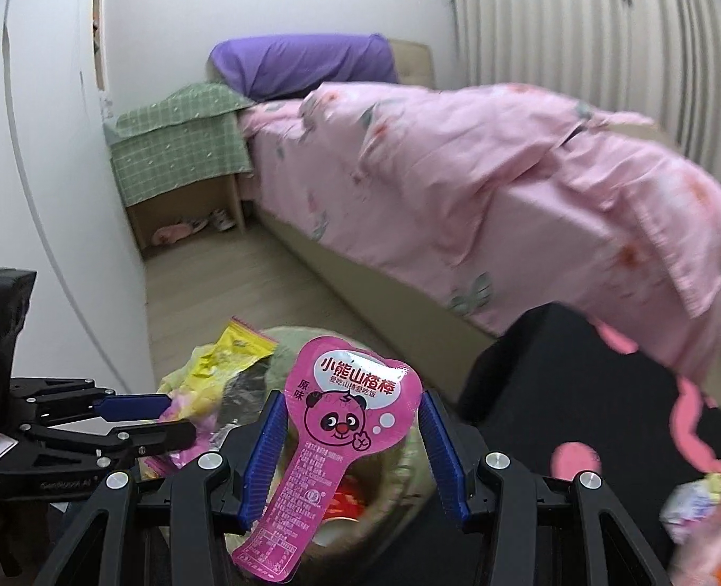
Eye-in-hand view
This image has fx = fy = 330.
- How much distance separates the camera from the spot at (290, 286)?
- 1.24 m
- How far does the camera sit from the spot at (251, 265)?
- 1.38 m
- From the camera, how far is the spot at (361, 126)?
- 0.56 m
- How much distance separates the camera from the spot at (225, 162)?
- 1.34 m
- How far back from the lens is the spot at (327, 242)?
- 1.02 m
